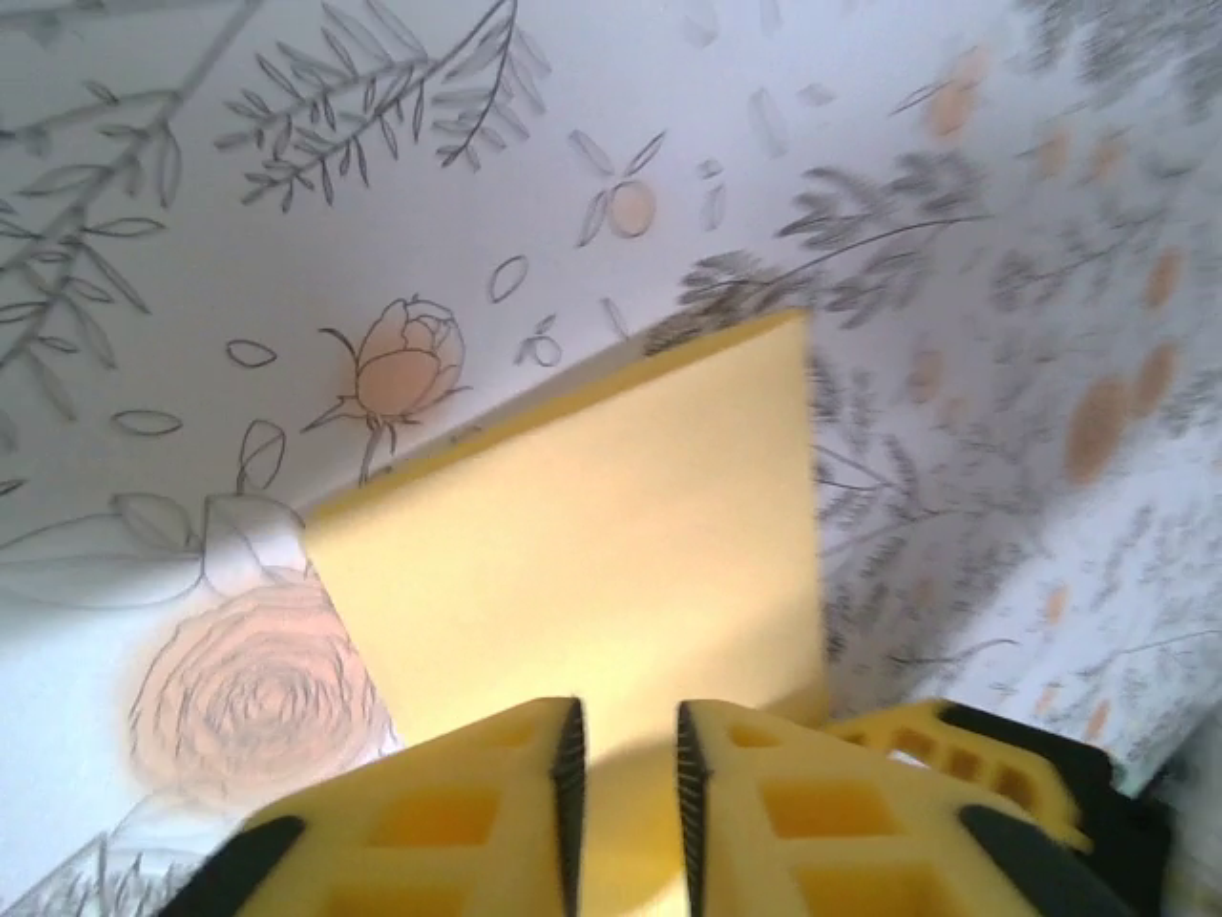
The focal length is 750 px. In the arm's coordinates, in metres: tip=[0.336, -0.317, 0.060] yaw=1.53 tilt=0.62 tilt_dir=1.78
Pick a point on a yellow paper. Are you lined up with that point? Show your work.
Yellow paper: pixel (613, 553)
Where the gripper would land if lowered vertically: (480, 594)
Offset right in the picture ≈ 0.027 m
Offset up in the picture ≈ 0.000 m
Picture right, in the arm's axes = (cos(yaw), sin(yaw)) = (cos(1.53), sin(1.53)) = (0.041, 0.999)
Picture up, in the arm's axes = (-sin(yaw), cos(yaw)) = (-0.999, 0.041)
Move = offset right * picture right + offset up * picture up = 0.027 * (0.041, 0.999) + 0.000 * (-0.999, 0.041) = (0.001, 0.027) m
Goal = tip + move = (0.336, -0.317) + (0.001, 0.027) = (0.337, -0.290) m
Length of the move = sqrt(0.001^2 + 0.027^2) = 0.027 m
Lined up (within 0.02 m)? 0.027 >= 0.02, so no
